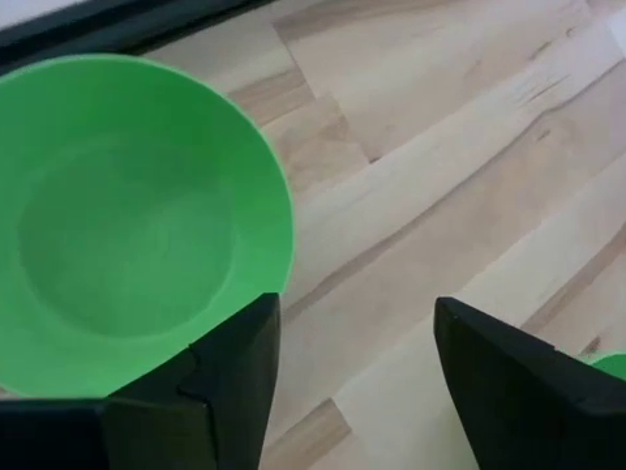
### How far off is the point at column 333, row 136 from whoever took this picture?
The depth is 22.0 cm.

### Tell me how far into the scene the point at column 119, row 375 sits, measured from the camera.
16.5 cm, roughly.

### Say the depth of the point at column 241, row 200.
The camera is 19.1 cm from the point at column 241, row 200.

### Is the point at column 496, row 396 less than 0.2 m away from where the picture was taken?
Yes

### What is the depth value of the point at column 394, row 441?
Around 21.6 cm.

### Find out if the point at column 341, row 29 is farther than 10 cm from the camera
Yes

